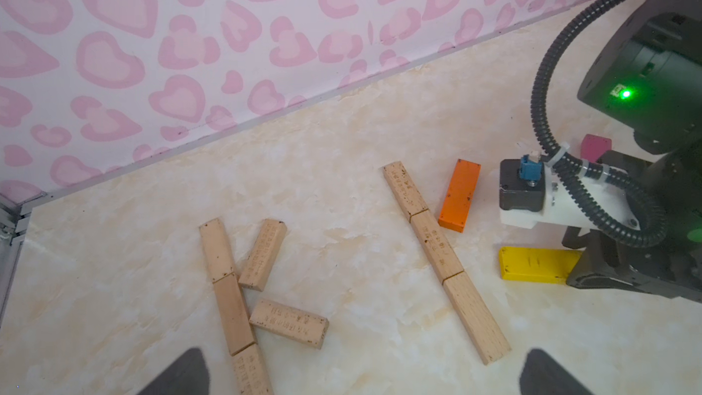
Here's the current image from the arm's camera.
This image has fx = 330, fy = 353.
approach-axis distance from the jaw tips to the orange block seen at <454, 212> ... 0.258 m.
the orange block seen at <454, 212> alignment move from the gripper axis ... Right: 0.103 m and down: 0.117 m.
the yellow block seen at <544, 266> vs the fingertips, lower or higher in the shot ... Higher.
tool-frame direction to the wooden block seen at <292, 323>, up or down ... Down.
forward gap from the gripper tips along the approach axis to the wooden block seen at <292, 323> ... 0.165 m.
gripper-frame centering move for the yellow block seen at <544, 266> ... Right: 0.178 m and down: 0.135 m.
